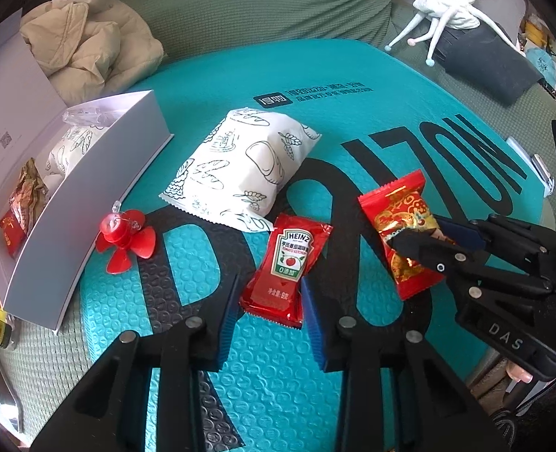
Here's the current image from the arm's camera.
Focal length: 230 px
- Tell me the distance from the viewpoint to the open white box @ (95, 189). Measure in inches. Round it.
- About 5 in.
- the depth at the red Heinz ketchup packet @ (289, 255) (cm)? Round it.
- Somewhere near 14 cm.
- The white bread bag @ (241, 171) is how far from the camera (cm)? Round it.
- The camera is 13 cm from the white bread bag @ (241, 171).
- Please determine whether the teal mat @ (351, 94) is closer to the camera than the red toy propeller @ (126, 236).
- no
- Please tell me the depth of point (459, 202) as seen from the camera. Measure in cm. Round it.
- The camera is 17 cm from point (459, 202).
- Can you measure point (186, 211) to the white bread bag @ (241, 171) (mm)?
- ~56 mm
